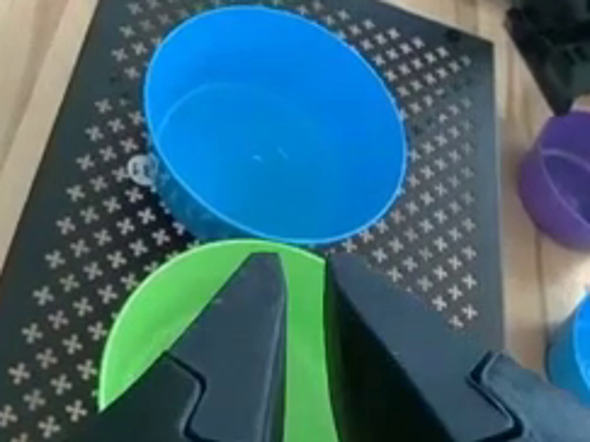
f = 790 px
Q: Find the depth of point (142, 256). No need to be exact.
A: 332 mm
Q: Find the depth of point (433, 392). No need to be exact.
A: 70 mm
Q: What is the distance between the camera and point (258, 222)? No need to be exact.
A: 344 mm
